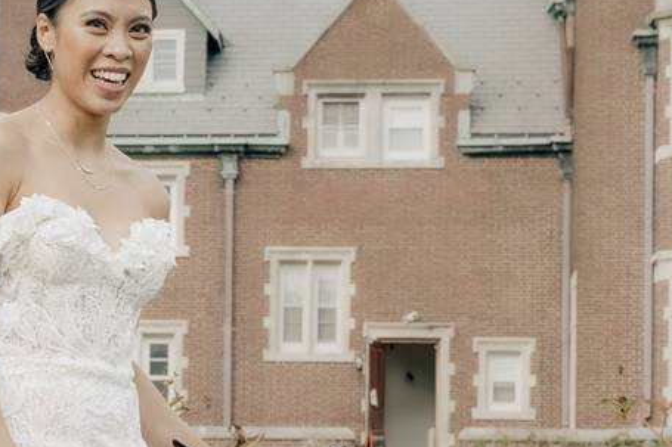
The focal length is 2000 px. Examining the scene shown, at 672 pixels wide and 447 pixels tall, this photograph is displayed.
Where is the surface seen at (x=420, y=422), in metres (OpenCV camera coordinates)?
(1.34, 3.18, 31.89)

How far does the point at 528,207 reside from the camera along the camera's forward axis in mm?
30660

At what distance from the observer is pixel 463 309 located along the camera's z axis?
30689 millimetres

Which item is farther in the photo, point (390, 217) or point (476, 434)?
point (390, 217)

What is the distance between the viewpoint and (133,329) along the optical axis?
4218 mm

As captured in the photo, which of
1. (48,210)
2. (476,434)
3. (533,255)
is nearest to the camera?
(48,210)

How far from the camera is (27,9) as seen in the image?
1262 inches

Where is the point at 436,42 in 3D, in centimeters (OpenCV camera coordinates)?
(155, -281, 3101)

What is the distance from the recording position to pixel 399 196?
30.9 meters

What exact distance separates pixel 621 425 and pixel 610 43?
5501mm

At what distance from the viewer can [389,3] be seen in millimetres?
30942

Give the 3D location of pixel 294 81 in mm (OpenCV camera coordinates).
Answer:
(-638, -2190, 31032)

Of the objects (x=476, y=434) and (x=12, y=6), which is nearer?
(x=476, y=434)

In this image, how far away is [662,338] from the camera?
27.8 meters

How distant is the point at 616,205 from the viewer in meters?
28.6

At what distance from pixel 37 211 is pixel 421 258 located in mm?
26926

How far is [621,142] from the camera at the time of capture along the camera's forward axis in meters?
28.6

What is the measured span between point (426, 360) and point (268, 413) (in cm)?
282

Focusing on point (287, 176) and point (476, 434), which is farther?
point (287, 176)

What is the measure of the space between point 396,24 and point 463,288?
420 cm

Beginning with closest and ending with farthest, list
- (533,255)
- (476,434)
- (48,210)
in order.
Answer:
(48,210)
(476,434)
(533,255)

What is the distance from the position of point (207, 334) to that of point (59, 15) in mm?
27175

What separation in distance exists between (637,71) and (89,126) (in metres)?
24.9
